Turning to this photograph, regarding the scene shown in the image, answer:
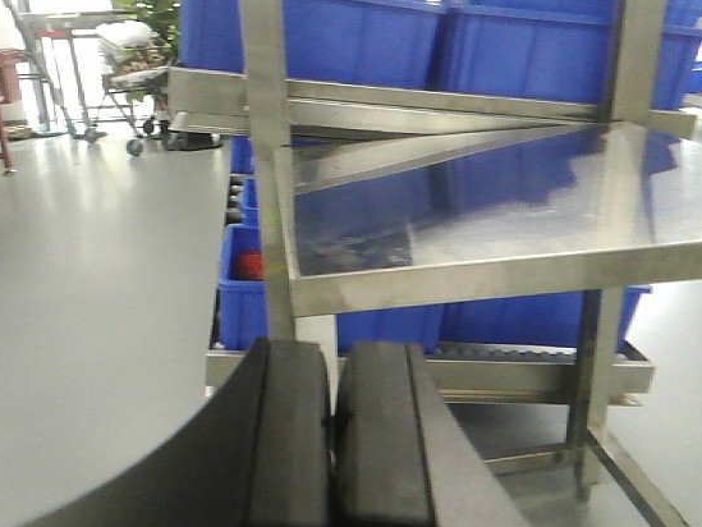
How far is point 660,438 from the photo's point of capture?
1.463 metres

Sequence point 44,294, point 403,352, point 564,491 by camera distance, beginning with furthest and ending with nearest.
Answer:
point 44,294 → point 564,491 → point 403,352

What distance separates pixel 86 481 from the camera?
4.396 feet

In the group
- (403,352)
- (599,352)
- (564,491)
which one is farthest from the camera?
(564,491)

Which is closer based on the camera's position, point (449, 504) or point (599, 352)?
point (449, 504)

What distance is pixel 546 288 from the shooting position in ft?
1.827

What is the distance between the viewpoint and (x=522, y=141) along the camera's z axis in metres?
0.952

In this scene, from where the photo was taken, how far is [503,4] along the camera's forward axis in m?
1.044

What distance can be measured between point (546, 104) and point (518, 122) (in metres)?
0.069

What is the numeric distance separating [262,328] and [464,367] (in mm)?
406

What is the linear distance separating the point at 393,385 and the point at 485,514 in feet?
0.100

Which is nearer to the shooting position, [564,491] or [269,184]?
[269,184]

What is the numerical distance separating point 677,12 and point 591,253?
73.4cm

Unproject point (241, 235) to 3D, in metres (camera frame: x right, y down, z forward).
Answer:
(-0.251, -0.063, 1.434)

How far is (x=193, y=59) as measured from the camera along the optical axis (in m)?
1.034

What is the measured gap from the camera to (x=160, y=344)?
1868 mm

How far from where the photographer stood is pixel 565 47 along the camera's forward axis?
1072 millimetres

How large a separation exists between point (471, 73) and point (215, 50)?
0.428 m

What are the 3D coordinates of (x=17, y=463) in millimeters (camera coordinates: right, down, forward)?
(-742, 446, 1394)

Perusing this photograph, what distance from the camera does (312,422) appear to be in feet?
0.296

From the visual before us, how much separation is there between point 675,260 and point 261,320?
29.54 inches

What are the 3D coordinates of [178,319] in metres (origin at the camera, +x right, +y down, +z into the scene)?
(-0.555, 0.180, 2.016)
